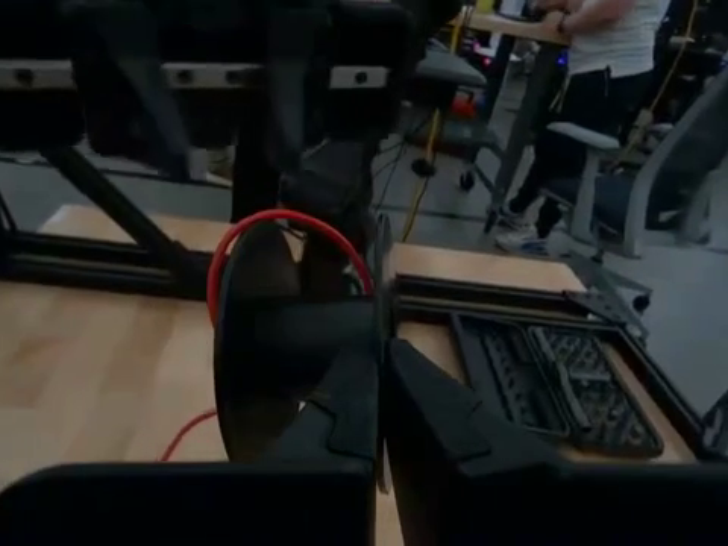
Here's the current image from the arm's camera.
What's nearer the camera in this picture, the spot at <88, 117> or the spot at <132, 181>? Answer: the spot at <88, 117>
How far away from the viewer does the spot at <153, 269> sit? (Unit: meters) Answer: 0.54 m
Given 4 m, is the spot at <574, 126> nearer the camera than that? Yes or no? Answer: yes
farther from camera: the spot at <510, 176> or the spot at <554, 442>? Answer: the spot at <510, 176>
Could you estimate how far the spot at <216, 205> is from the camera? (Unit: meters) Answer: 2.32 m
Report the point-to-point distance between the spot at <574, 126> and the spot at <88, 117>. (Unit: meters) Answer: 2.00 m
